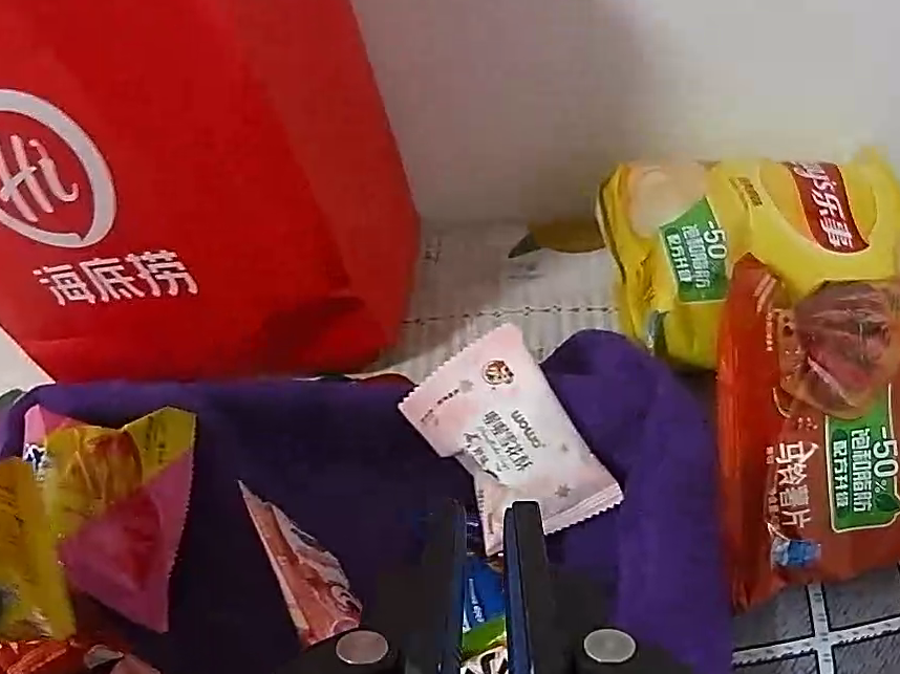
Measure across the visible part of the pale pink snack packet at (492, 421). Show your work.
True span ≈ 7.5 cm
Opposite edges: (452, 357), (560, 528)
Span in pixels = √((560 − 452)² + (528 − 357)²) = 202 px
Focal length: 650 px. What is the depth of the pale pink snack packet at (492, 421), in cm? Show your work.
Distance from the camera = focal length × true span / span in pixels = 650 × 7.5 / 202 = 24.1 cm
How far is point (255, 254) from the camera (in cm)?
23.8
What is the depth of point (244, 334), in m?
0.277
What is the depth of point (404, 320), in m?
0.331
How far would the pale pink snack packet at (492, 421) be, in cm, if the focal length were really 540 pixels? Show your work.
Distance from the camera = focal length × true span / span in pixels = 540 × 7.5 / 202 = 20.0 cm
